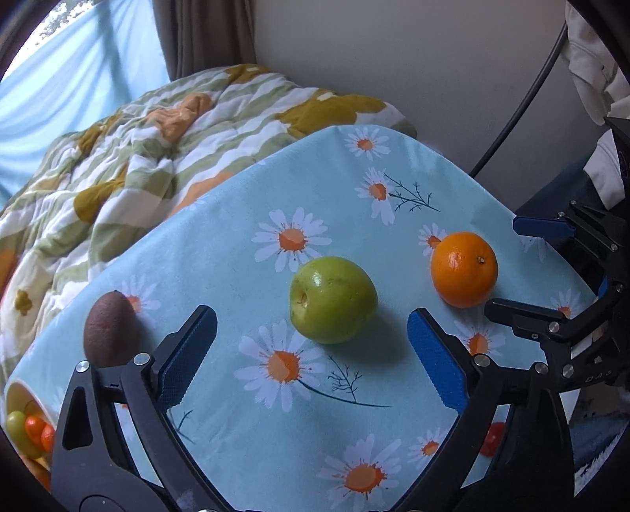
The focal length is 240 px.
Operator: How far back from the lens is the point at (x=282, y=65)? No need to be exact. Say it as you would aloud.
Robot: ninety centimetres
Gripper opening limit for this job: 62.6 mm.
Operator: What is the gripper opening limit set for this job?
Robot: 62.6 mm
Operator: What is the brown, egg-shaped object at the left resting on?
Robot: the blue flowered tablecloth
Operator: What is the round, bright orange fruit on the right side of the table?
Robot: an orange
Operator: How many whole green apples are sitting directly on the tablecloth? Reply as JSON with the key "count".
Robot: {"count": 1}
